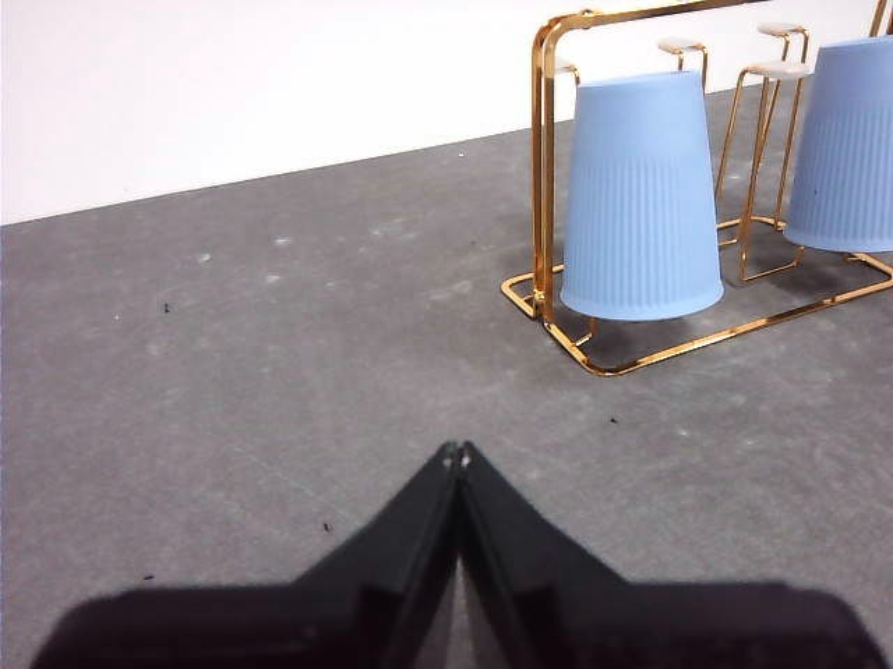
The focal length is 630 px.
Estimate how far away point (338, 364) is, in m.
0.374
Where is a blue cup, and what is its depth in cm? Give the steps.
Position in the image: (639, 230)
Opposite edges: (621, 78), (644, 319)
Size in the image = √((644 − 621)² + (319 − 78)²) = 242 px
True size ≈ 10.9 cm
Distance from the camera = focal length × true size / size in the image = 630 × 10.9 / 242 = 28.4 cm
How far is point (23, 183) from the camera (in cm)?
62.7
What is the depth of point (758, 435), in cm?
29.7
